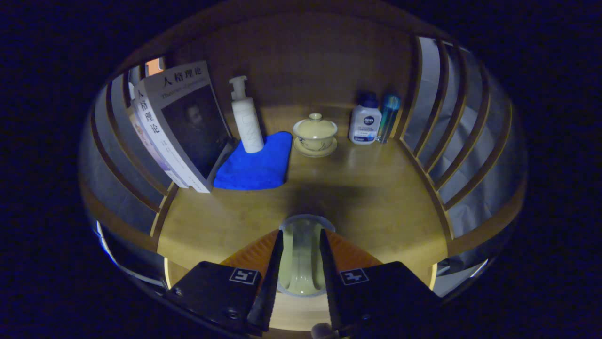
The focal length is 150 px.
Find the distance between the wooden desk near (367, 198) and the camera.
8.9 in, roughly.

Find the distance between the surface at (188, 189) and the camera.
9.8 in, roughly.

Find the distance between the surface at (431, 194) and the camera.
8.1 in, roughly.

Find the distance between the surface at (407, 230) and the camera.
6.9 in, roughly.

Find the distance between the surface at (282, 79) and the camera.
9.0 in, roughly.

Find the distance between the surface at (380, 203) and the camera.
8.5 in, roughly.

